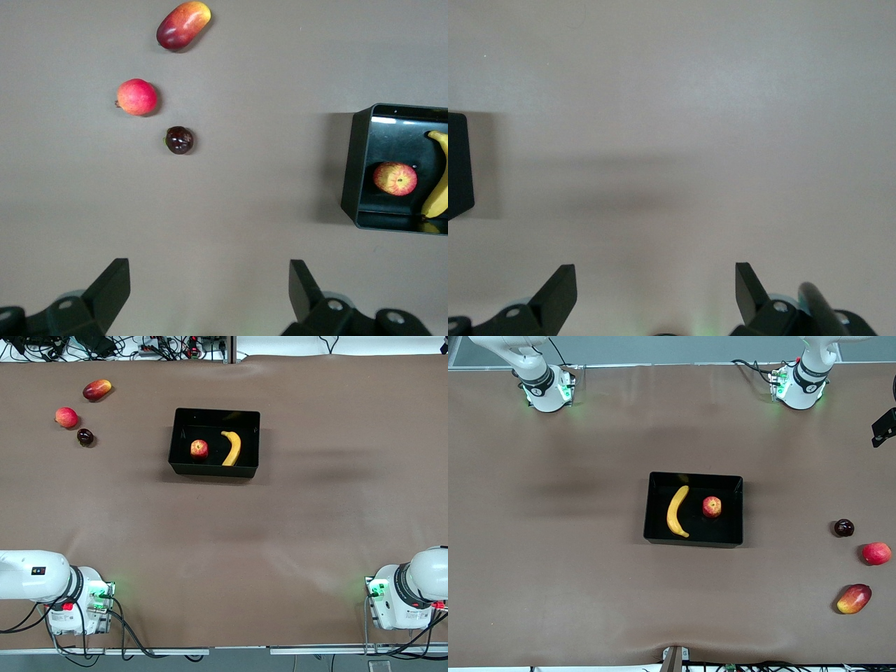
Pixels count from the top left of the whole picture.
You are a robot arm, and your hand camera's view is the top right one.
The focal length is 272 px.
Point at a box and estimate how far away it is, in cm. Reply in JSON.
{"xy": [458, 164], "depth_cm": 58.7}
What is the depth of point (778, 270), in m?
0.647
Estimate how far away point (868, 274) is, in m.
0.636
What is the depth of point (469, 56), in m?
0.590
